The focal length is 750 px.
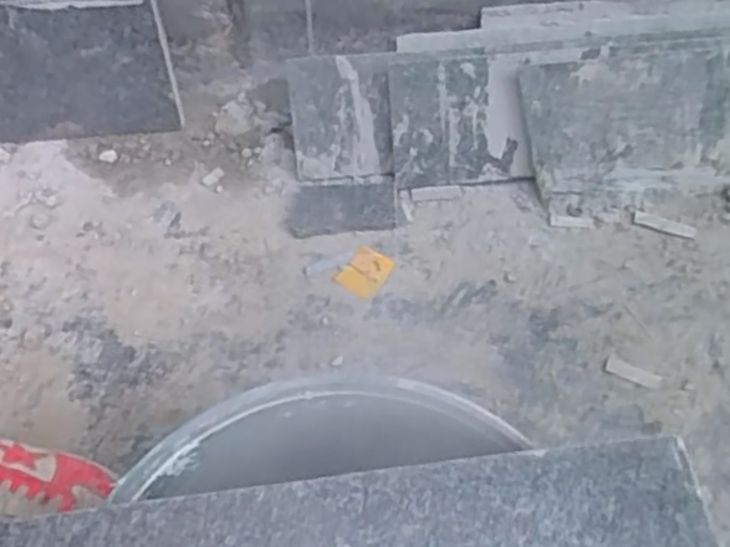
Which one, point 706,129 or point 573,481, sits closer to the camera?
point 573,481

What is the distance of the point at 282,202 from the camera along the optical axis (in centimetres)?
89.4

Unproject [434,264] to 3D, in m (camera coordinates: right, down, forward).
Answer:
(0.080, -0.011, 0.866)

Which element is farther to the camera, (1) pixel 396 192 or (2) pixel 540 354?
(1) pixel 396 192

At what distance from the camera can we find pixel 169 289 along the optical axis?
2.771 feet

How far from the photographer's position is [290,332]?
0.820 metres

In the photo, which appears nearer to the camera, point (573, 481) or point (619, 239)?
point (573, 481)

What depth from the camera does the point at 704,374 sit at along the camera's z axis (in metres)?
0.802

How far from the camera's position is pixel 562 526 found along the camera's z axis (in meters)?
0.393

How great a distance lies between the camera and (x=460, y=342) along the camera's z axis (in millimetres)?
823

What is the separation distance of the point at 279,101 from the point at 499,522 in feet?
2.230

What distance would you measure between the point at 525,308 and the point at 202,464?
18.44 inches

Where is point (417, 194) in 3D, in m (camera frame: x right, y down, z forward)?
(0.063, -0.095, 0.906)

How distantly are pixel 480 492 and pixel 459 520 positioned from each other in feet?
0.062

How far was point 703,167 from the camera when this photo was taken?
0.898 m

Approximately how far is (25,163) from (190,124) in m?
0.205

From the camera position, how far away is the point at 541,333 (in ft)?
2.700

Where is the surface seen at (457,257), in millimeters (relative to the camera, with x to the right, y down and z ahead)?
(107, -18, 871)

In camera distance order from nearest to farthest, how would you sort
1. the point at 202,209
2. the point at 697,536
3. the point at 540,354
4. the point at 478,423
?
the point at 697,536
the point at 478,423
the point at 540,354
the point at 202,209

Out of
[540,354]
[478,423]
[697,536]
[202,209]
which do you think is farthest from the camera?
[202,209]

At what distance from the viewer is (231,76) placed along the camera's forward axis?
937mm

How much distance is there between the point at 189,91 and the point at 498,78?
1.250 feet

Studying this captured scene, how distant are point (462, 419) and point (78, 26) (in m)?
0.638
